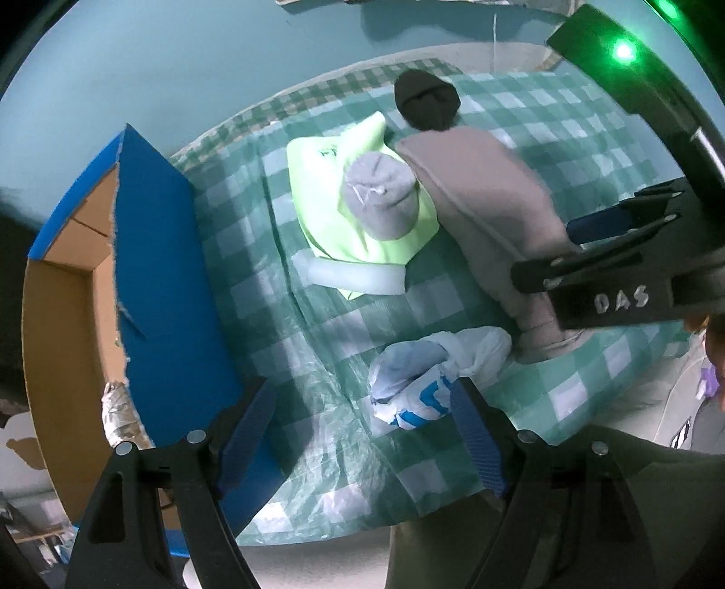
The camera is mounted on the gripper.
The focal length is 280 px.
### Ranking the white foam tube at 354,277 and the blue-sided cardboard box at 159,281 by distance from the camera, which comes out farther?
white foam tube

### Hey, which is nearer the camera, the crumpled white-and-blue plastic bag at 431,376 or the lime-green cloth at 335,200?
crumpled white-and-blue plastic bag

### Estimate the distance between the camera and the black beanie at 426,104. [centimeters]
18.7

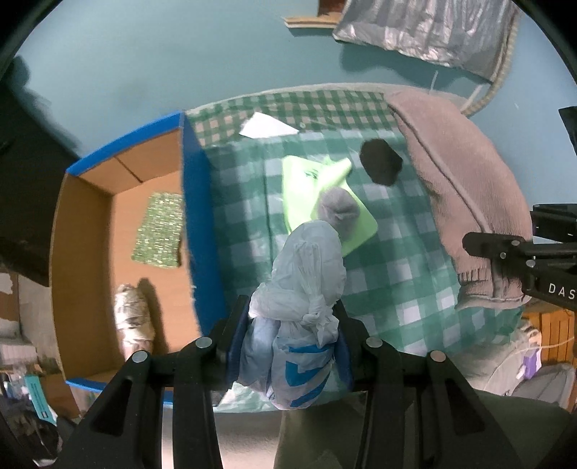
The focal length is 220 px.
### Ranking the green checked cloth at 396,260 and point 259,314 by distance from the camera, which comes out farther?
green checked cloth at 396,260

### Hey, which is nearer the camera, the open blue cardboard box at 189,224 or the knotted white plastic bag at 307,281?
knotted white plastic bag

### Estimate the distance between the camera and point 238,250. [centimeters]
27.9

